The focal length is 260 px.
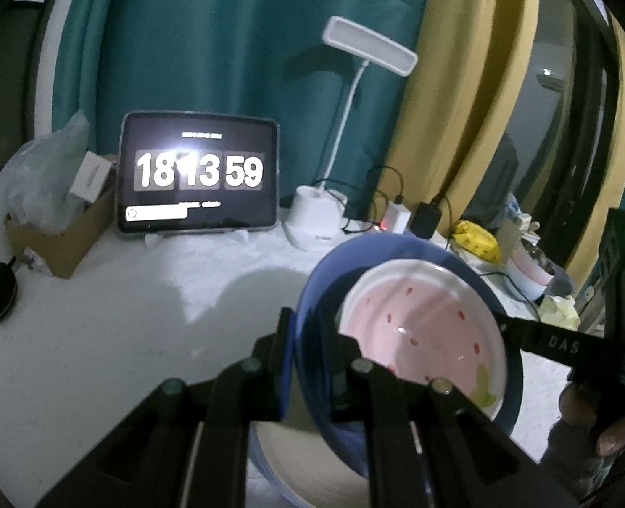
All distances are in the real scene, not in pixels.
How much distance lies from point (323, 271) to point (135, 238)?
0.990 ft

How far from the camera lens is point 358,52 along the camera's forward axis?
0.275 metres

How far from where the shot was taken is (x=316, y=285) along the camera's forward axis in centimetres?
13.9

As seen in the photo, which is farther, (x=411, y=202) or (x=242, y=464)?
(x=411, y=202)

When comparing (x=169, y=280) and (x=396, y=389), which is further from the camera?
(x=169, y=280)

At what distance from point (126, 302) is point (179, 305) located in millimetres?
61

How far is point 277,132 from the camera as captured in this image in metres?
0.382

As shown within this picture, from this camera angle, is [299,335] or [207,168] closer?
[299,335]

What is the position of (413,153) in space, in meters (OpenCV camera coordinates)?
(0.192, -0.190, 0.439)

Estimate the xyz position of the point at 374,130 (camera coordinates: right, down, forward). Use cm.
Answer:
(12.4, -24.3, 45.8)

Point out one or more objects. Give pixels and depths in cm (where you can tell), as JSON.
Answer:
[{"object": "beige plate", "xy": [308, 479]}, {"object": "tablet clock", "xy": [198, 173], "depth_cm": 32.8}, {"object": "blue bowl", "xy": [315, 290], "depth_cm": 13.7}, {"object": "white desk lamp", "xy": [315, 217], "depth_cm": 41.4}, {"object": "cardboard box", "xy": [64, 241]}]

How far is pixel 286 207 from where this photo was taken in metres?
0.474

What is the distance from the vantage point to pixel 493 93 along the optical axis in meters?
0.346

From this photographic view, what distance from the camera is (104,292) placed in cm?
21.6

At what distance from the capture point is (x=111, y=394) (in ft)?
0.460

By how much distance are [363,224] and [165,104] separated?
0.434m

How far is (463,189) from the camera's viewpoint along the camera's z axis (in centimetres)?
48.6

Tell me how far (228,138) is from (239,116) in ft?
0.140
